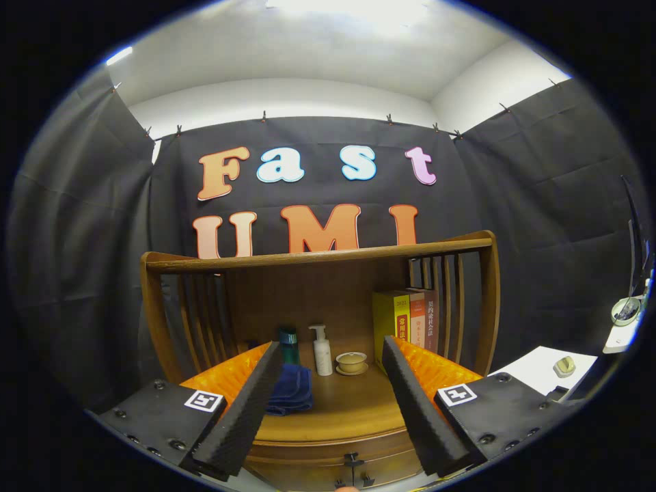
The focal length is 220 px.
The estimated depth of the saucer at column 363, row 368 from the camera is 53.8 cm.
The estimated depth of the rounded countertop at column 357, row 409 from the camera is 36.4 cm.
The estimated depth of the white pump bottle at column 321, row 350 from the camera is 56.3 cm.
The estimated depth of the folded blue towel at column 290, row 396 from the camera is 37.2 cm.
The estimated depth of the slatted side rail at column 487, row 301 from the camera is 32.4 cm.
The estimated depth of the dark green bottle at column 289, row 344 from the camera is 54.9 cm.
